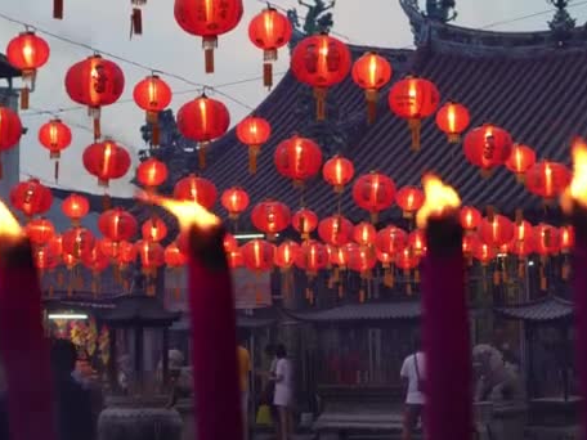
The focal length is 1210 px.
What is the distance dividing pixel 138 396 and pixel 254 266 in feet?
20.4

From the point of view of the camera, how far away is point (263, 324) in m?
22.0

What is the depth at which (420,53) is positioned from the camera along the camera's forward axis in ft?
80.4

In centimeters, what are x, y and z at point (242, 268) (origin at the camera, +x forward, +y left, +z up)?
(2368, 100, -95)

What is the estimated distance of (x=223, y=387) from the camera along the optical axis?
1.22 metres

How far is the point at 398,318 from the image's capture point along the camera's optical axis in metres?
20.8

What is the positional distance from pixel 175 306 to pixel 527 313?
8312 millimetres

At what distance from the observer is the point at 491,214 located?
17350 mm

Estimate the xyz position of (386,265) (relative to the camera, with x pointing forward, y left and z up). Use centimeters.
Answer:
(2007, -155, -76)

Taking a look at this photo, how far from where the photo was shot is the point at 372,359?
21480 mm

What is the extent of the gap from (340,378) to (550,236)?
477cm

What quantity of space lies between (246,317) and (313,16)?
20.1ft

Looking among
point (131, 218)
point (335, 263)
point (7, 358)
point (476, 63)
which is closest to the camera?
point (7, 358)

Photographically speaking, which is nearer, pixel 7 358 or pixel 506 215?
pixel 7 358

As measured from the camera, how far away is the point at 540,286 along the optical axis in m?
20.2

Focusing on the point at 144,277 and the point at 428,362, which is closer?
the point at 428,362

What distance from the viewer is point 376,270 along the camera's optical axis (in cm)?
2256

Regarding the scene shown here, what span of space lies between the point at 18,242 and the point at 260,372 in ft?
69.5

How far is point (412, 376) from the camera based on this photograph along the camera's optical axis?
1254cm

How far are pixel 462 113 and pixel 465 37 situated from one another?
10.1 meters

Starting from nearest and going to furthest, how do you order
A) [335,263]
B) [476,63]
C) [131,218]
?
[131,218], [335,263], [476,63]

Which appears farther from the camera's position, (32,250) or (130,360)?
(130,360)

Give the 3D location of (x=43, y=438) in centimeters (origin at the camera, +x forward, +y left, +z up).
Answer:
(126, 26, -23)
